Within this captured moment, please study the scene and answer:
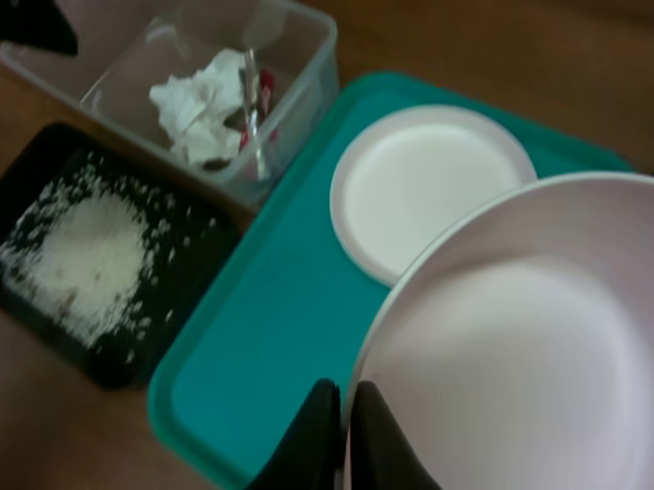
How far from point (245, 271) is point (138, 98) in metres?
0.270

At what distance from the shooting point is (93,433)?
40.6cm

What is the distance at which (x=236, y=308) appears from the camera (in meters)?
0.415

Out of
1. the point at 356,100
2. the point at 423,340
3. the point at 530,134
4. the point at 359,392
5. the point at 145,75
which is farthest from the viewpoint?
the point at 145,75

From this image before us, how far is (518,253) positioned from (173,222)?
1.292 ft

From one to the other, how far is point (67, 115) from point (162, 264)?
254 mm

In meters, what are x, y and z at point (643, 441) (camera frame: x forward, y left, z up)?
(0.130, -0.096, -0.060)

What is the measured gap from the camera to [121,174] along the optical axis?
0.495 m

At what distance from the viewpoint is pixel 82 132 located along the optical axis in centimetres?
50.7

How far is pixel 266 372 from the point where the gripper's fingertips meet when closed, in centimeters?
31.1

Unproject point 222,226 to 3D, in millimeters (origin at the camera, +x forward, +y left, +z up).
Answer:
(449, 104, 18)

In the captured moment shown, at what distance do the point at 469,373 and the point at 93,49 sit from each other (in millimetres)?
574

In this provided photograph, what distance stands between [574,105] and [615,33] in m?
0.100

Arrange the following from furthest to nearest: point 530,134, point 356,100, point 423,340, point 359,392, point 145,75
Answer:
point 145,75
point 356,100
point 530,134
point 423,340
point 359,392

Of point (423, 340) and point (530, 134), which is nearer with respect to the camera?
point (423, 340)

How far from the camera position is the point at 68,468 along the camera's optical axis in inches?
15.73

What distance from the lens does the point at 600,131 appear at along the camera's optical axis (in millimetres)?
410

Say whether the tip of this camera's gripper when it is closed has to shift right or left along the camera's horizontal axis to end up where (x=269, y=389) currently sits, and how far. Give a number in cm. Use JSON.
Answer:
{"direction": "left", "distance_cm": 5.3}

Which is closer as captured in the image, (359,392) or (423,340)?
(359,392)

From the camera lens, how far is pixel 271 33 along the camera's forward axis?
1.480ft

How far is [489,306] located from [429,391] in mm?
31

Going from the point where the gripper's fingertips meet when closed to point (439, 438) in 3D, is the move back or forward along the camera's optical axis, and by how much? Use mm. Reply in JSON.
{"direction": "forward", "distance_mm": 27}

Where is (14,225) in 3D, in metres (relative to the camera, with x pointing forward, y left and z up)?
(0.499, 0.346, 0.022)

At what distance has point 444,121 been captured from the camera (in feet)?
1.393

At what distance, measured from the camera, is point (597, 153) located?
1.284ft

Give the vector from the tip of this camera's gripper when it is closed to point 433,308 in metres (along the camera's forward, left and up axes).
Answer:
(0.034, -0.028, 0.016)

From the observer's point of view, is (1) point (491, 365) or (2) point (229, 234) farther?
(2) point (229, 234)
